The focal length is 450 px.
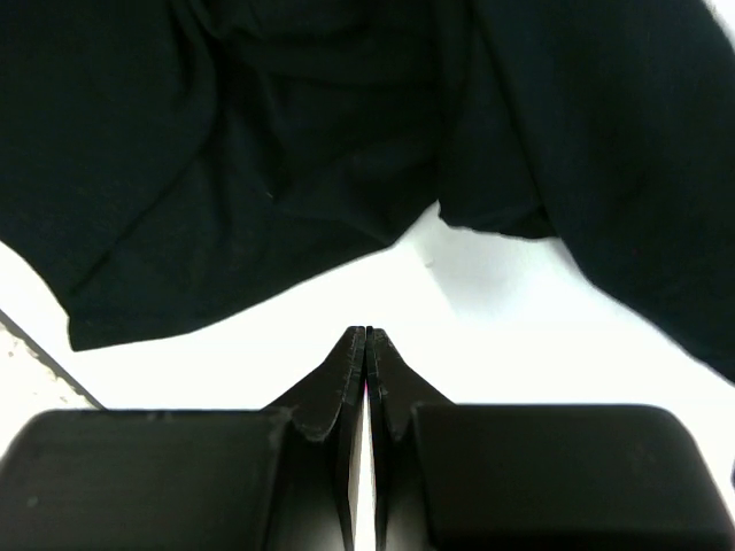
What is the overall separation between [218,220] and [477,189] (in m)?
0.114

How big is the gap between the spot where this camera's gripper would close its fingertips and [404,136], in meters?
0.077

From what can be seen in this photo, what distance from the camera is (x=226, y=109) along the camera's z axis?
0.171 m

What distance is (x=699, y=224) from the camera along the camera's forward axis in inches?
6.03

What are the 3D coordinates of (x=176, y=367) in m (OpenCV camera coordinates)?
(-0.107, 0.054, 0.258)

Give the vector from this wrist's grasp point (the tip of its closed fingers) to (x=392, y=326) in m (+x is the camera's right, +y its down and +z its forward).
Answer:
(0.015, 0.006, 0.085)

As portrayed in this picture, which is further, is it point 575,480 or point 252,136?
point 252,136

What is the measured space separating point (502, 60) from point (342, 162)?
0.068 m

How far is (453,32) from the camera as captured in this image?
4.98 inches

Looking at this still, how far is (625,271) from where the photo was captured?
0.168 meters

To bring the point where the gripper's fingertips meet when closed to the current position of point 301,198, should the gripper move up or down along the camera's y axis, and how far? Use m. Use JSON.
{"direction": "up", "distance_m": 0.051}

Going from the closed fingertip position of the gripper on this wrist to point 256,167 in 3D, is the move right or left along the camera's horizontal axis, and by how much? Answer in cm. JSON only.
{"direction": "left", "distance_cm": 4.3}

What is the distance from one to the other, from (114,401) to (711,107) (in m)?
0.321

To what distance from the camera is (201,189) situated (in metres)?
0.193

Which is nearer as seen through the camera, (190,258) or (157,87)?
(157,87)

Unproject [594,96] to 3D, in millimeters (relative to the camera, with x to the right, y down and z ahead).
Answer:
(69, -53, 134)

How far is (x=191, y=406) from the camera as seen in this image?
0.273 metres

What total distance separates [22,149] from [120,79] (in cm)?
6.4

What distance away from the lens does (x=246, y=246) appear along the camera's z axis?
209 mm

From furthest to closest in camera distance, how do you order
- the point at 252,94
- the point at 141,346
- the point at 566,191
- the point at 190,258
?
the point at 141,346, the point at 190,258, the point at 252,94, the point at 566,191

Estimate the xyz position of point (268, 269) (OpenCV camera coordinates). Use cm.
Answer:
(-4.5, -0.2, 21.4)

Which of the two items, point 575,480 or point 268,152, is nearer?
point 575,480

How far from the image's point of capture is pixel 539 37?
124 mm

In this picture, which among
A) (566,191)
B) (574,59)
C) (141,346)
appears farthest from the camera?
(141,346)

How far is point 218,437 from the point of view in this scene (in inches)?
1.26

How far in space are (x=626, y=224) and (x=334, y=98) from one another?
115 mm

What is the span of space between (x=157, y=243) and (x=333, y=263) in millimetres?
83
